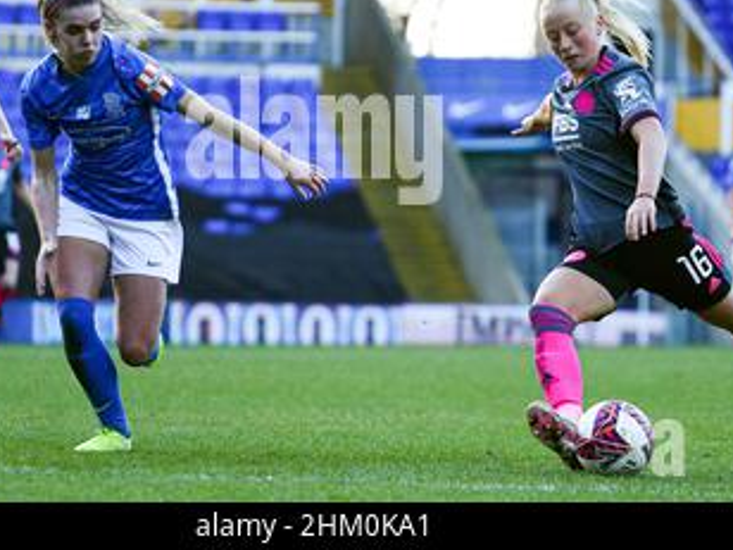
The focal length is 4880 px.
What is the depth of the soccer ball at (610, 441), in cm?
1887.5
